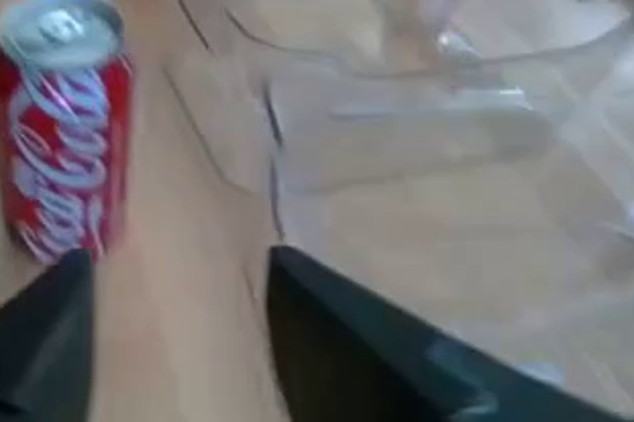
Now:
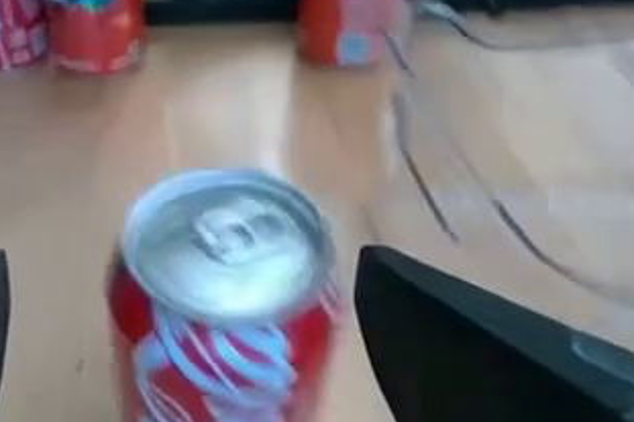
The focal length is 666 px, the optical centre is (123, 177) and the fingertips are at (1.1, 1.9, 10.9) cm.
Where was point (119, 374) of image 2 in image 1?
out of view
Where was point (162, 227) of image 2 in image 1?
[21, 26]
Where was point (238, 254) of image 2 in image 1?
[68, 35]
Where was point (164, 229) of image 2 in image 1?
[22, 27]
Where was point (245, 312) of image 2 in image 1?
[76, 63]
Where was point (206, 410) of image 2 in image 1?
[58, 137]
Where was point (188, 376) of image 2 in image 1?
[44, 109]
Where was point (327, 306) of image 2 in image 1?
[124, 62]
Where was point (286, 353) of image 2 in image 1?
[103, 90]
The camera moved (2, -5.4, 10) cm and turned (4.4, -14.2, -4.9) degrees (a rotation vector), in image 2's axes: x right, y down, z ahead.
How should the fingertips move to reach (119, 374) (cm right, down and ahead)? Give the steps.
In image 1: out of view, so can't triangulate
Depth by eye: about 19.1 cm
Right of the camera = (x - centre x) * depth / focal length = (119 - 123) * 19.1 / 666 = -0.1 cm
Down from the camera = (y - centre y) * depth / focal length = (374 - 177) * 19.1 / 666 = 5.6 cm
Offset = (right, down, depth) - fingertips = (-0.1, 5.6, 19.1) - (1.1, 1.9, 10.9) = (-1.2, 3.7, 8.2) cm
Between the fingers? no
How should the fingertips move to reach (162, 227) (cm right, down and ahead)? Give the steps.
In image 1: (21, 26)
Lens distortion: small
With the camera's turn undone = (21, 26) rotated by (-4.4, 14.2, 4.9) degrees = (198, 79)
Disparity in y = 79 - 227 = -148 px
Pixels from centre = 79 - 177 = -98 px
Depth = (focal length * move down - pixels from centre * move ahead) / disparity = (666 * (-5.4) - (-98) * 10) / (-148) = (-3596.4 - (-980)) / (-148) = -2616.4 / (-148) = 17.7 cm
Right of the camera = (x - centre x) * depth / focal length = (162 - 123) * 17.7 / 666 = 1.0 cm
Down from the camera = (y - centre y) * depth / focal length = (227 - 177) * 17.7 / 666 = 1.3 cm
Offset = (right, down, depth) - fingertips = (1.0, 1.3, 17.7) - (1.1, 1.9, 10.9) = (-0.1, -0.6, 6.8) cm
Between the fingers? no
